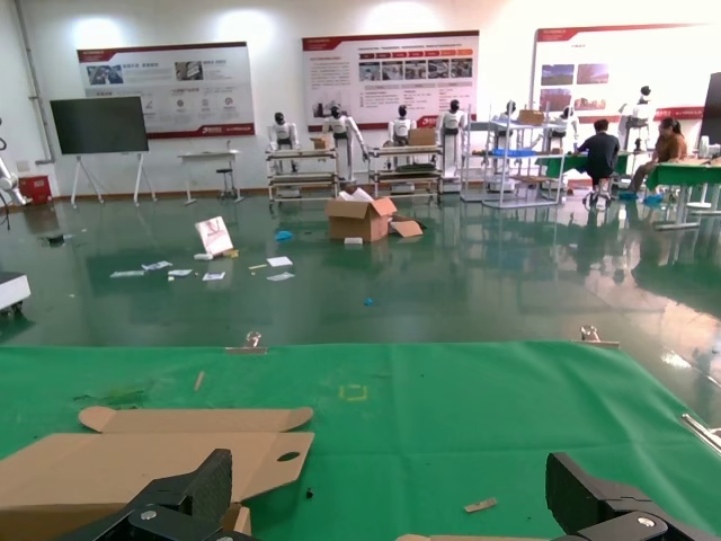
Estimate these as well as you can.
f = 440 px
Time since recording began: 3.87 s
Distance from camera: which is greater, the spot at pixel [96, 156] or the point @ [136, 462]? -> the spot at pixel [96, 156]
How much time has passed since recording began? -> 3.87 s
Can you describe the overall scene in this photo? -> A table covered in a green cloth stands in the foreground, with an open cardboard box and two dark gripper parts at the bottom edge. Beyond it is a large room with a shiny green floor, scattered litter and an open carton. Humanoid robots, racks, wall posters and two seated people are at the back.
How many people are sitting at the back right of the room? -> Two
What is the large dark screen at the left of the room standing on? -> A white stand with splayed legs
